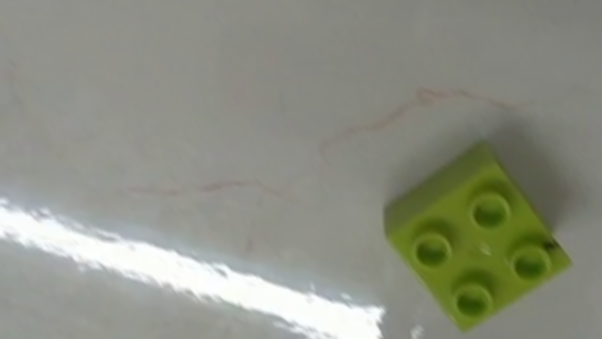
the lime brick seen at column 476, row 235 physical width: 3.2 cm
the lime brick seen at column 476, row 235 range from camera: 17.0 cm
